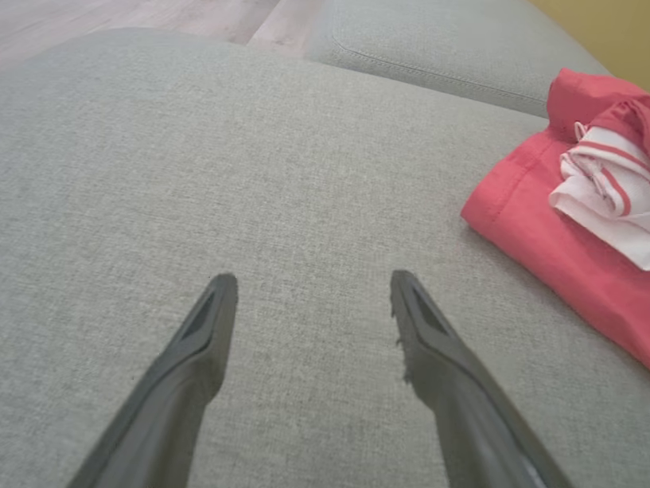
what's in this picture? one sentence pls A two-fingered gripper is over a grey fabric surface, with a red cloth and a white, red-striped cloth bundled at the right.
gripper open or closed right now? Open
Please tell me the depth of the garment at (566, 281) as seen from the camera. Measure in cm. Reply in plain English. The range from the camera to the garment at (566, 281) is 19.0cm.
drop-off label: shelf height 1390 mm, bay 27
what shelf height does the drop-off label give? 1390 mm
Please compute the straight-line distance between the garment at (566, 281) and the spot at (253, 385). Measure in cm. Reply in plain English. The actual distance between the garment at (566, 281) and the spot at (253, 385) is close to 15.5cm.
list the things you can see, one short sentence I can see two gripper fingers, a grey upholstered surface, a red cloth, a white cloth with red stripes, and a bit of pale floor.
